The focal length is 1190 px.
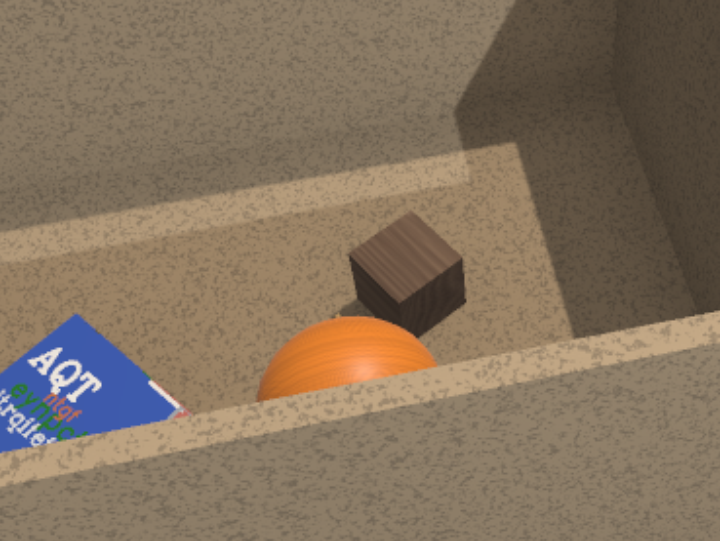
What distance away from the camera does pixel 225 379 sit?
0.513m

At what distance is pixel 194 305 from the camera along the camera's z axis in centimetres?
53.7

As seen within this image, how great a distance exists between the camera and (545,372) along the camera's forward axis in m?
0.307

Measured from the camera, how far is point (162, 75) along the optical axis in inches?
21.40

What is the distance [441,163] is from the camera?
569mm

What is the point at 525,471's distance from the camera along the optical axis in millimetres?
349

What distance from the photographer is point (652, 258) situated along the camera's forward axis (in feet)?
1.717

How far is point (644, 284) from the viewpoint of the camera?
0.516 meters
